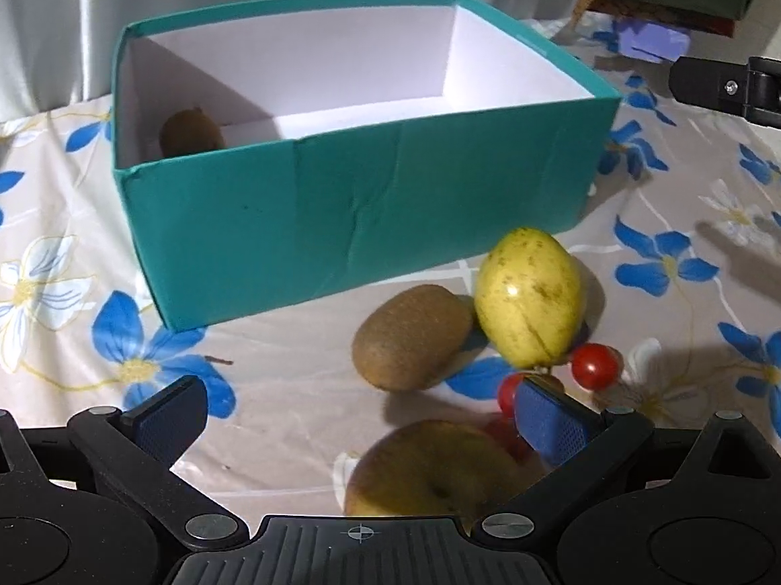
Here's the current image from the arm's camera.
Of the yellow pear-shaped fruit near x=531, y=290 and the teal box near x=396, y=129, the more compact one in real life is the yellow pear-shaped fruit.
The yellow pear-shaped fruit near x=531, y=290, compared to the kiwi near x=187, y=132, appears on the right side in the image.
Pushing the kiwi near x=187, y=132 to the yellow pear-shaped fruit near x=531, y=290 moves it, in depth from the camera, closer
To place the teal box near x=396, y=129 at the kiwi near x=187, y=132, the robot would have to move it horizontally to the left in the image.
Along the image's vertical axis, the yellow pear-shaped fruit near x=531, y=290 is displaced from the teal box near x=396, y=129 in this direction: down.
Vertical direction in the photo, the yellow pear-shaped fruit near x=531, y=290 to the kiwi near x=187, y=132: up.
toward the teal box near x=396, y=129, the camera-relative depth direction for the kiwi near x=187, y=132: closer
